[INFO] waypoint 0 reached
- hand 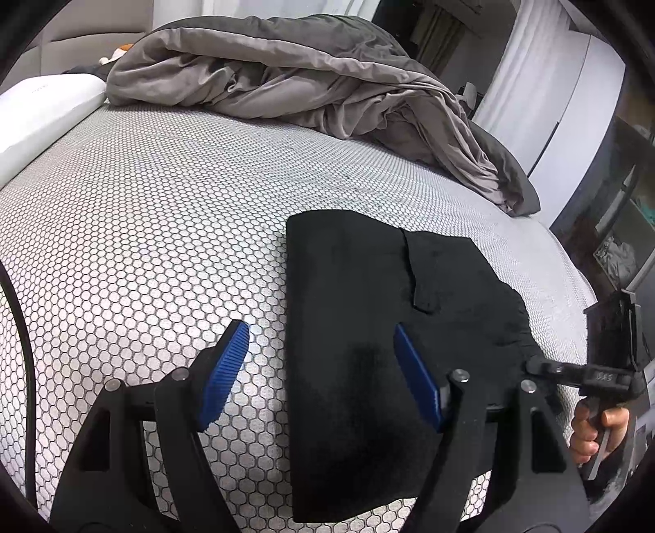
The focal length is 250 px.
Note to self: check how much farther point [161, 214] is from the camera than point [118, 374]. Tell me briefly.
About 4.5 in.

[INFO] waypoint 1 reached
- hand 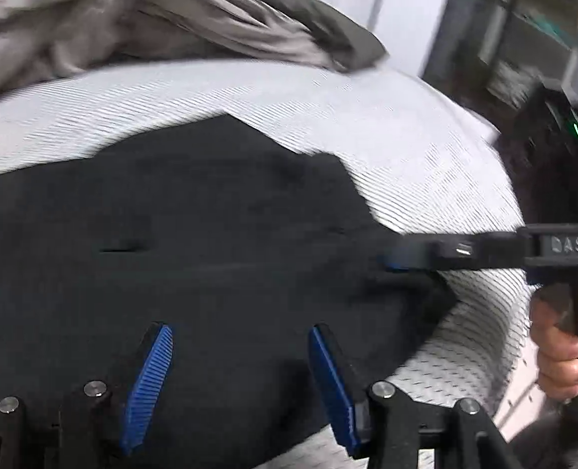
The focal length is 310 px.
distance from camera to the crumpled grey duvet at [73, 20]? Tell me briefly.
14.2 in.

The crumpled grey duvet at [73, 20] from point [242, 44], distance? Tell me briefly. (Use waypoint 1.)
Around 14.5 in.

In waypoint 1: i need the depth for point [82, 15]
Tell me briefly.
Somewhere near 14.4 in.

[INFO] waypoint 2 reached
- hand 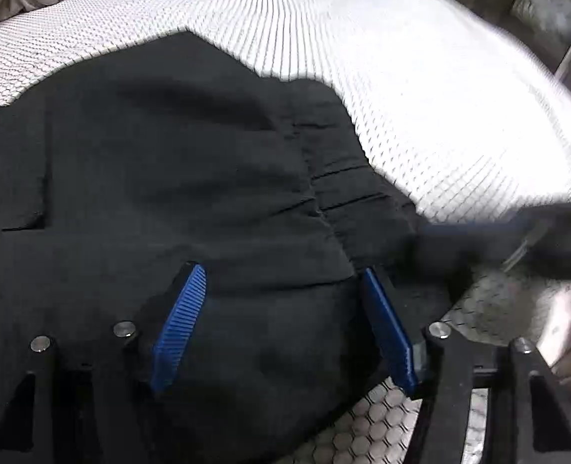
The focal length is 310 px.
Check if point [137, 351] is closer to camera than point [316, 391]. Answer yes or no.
yes

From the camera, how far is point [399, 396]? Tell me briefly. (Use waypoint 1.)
Looks like 2.9 in.

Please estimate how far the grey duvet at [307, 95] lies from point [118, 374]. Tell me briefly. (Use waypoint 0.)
Roughly 22.5 in.

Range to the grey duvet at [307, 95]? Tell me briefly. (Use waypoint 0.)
About 18.5 in from the camera.

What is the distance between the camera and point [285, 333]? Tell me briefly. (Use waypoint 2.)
5.0 in or so.

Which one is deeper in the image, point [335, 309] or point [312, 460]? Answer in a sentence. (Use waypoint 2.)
Point [335, 309] is further.

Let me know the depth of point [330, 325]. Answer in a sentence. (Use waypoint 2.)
I'd estimate 5.1 in.

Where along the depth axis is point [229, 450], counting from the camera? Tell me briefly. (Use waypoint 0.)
4.5 in or so.

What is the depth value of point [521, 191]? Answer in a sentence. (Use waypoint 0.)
It's about 28.1 in away.

